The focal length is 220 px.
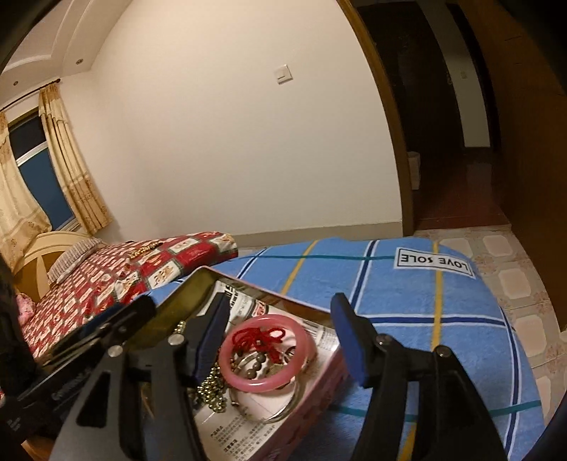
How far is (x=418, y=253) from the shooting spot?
19.6cm

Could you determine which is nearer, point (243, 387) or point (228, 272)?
point (243, 387)

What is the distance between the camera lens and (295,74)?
86.0 centimetres

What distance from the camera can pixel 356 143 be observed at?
3.198 feet

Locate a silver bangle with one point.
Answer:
(283, 411)

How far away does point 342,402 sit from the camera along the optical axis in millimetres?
119

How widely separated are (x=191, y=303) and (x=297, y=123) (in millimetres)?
1074

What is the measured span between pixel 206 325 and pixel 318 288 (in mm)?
151

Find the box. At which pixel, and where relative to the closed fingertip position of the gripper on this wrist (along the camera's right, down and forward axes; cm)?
[319, 386], offset (2.3, 4.6, -2.6)

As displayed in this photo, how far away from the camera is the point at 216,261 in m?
0.514

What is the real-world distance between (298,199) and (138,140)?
153.5 cm

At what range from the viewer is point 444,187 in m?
1.478

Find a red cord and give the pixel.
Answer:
[258, 337]

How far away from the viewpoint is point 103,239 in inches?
66.59

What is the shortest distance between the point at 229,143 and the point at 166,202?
991mm

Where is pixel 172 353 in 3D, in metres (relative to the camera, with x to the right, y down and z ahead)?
(-0.037, 0.040, 0.064)

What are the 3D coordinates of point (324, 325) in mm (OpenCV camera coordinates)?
(39, 68, 167)

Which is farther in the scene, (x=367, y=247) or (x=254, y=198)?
(x=254, y=198)

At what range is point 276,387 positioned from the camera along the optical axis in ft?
0.435

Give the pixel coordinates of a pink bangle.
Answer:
(264, 381)

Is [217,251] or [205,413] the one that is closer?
[205,413]
